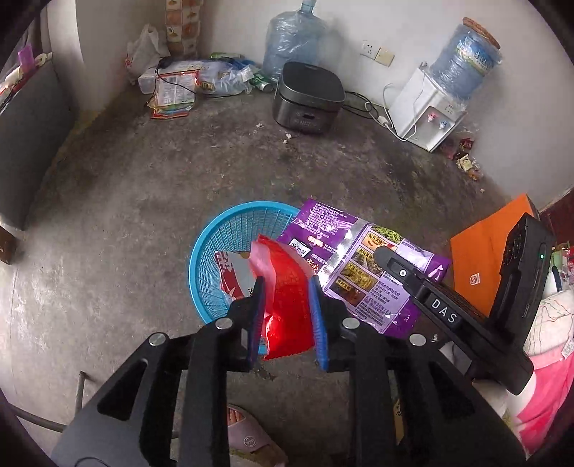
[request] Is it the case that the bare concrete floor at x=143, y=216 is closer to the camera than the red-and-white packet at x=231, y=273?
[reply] No.
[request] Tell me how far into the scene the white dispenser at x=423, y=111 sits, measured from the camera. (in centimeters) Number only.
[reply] 81.2
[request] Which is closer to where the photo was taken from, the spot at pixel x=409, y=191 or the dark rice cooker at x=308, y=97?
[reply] dark rice cooker at x=308, y=97
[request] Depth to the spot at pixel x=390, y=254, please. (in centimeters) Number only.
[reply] 17.7
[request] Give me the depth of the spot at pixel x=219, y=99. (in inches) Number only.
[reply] 30.9
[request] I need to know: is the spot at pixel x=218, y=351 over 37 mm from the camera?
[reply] Yes.
